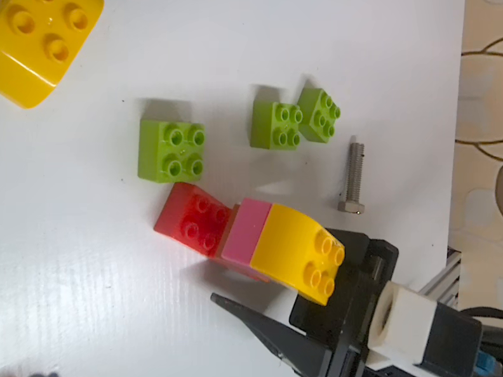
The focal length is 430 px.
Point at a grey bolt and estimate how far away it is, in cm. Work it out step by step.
Position in the image: (353, 175)
Edges: (351, 143), (351, 212)
Size in the image = 212 - 143 = 69 px
True size ~ 6.3 cm
Distance from the camera = focal length * true size / size in the image = 430 * 6.3 / 69 = 39.3 cm
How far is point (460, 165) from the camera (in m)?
0.744
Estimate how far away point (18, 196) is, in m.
0.194
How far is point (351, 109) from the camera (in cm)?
41.2
